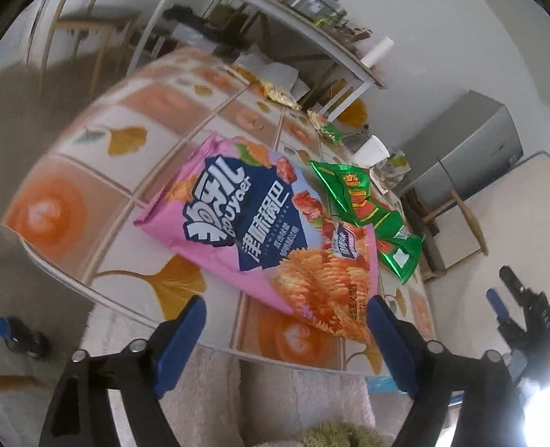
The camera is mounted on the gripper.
Q: Tell me which of the pink bag at pixel <261, 231> and the spot at pixel <286, 201> sits nearer to the lens.
A: The pink bag at pixel <261, 231>
Q: Checking: how far is the table at pixel <95, 182> from my camera right now, in cm?
A: 12.2 centimeters
Q: Which one is farther, camera-wise: the spot at pixel <194, 81> or the spot at pixel <411, 351>?
A: The spot at pixel <194, 81>
Q: Find the depth of the spot at pixel <275, 272>. (in cm)
A: 15.5 centimeters
Q: Tell me the distance between the camera and the spot at pixel <334, 183>. (in cm)
A: 33.5 centimeters
